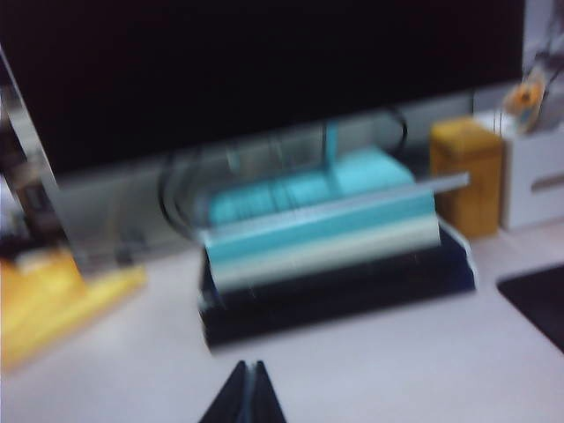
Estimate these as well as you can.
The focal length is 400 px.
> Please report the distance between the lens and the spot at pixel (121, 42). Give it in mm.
385
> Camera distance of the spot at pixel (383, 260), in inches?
17.1
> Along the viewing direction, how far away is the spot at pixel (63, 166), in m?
0.422
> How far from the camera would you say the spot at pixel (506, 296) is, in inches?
16.5
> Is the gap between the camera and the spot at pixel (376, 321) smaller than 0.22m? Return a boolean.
false
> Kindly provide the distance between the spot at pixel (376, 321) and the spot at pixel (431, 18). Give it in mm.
321
